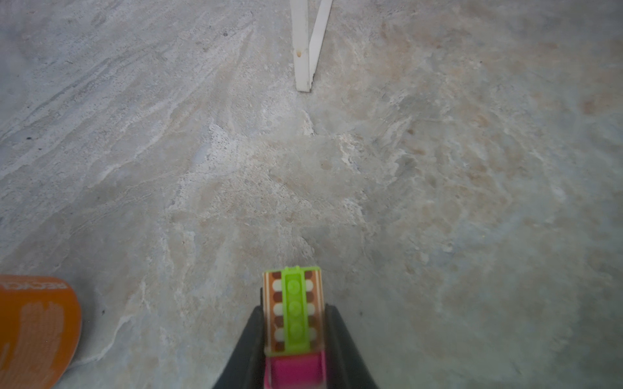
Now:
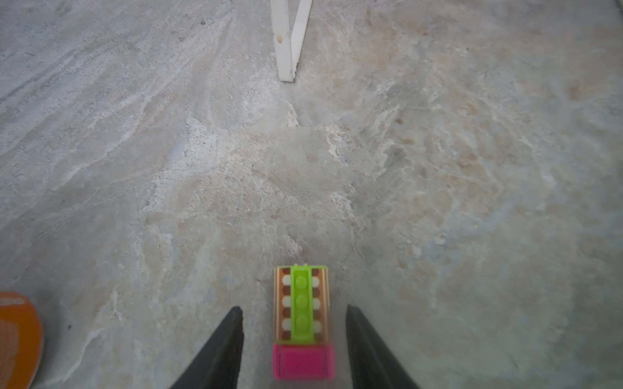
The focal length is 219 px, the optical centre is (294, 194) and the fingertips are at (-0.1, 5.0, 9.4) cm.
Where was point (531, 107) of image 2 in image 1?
[544, 121]
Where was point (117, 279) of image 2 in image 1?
[146, 271]
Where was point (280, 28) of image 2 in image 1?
[300, 43]
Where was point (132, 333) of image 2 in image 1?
[158, 320]
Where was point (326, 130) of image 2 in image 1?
[340, 138]
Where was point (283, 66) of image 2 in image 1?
[300, 77]
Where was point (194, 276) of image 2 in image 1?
[214, 271]
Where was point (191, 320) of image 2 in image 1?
[211, 311]
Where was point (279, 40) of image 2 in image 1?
[298, 54]
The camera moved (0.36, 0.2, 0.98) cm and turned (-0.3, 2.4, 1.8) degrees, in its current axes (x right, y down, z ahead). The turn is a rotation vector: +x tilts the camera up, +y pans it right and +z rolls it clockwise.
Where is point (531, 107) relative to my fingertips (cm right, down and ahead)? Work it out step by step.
In image 1: (544, 121)
Lens distortion: small
Corrected for the turn = (544, 121) rotated by (0.3, -2.4, -1.8) degrees = (522, 116)
Disparity in x = 522 - 531 = -9 px, too small to triangulate
Depth by eye: about 16.2 cm
Right of the camera: about 17.6 cm
Down from the camera: about -6.0 cm
From the fingertips = (right, down, depth) - fingertips = (17.6, -6.0, 16.2) - (-0.1, 5.0, 9.4) = (17.7, -11.0, 6.8) cm
Between the fingers? no
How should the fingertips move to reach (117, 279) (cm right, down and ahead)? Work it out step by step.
In image 1: (146, 271)
Lens distortion: small
Corrected for the turn = (146, 271) rotated by (0.3, -2.4, -1.8) degrees = (135, 277)
Disparity in x = 135 - 117 = 18 px
Pixels from centre = 135 - 294 = -159 px
Depth = (focal length * move right - pixels from centre * move ahead) / disparity = (219 * 0.36 - (-159) * 0.98) / 18 = (78.84 - (-155.82)) / 18 = 234.66 / 18 = 13.0 cm
Right of the camera: about -10.5 cm
Down from the camera: about 4.8 cm
From the fingertips = (right, down, depth) - fingertips = (-10.5, 4.8, 13.0) - (-0.1, 5.0, 9.4) = (-10.4, -0.2, 3.6) cm
Between the fingers? no
